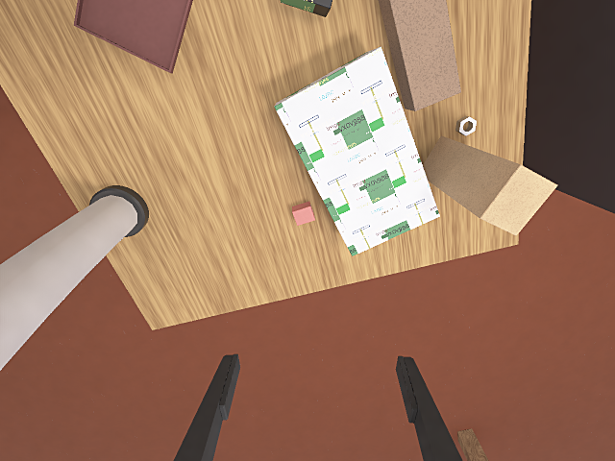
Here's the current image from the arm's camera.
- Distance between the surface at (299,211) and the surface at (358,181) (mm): 124 millimeters
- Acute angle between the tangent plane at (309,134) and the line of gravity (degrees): 90 degrees
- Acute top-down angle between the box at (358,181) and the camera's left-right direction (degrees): 63 degrees
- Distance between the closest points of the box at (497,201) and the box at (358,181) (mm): 9 millimeters
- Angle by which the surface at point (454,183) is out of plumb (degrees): 0 degrees
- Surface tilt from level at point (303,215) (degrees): 1 degree
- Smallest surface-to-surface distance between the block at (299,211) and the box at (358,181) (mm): 28 millimeters
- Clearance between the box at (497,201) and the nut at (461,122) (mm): 16 millimeters
